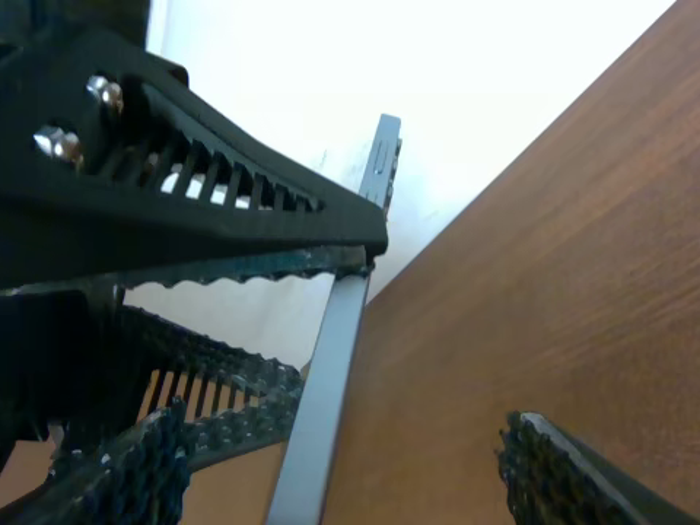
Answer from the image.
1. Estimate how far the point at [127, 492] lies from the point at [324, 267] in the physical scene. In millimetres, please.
52mm
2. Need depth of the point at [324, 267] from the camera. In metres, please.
0.097m
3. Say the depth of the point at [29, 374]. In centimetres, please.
10.3cm
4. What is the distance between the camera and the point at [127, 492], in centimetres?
7.2cm
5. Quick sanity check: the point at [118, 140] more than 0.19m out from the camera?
No
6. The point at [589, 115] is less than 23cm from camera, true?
No
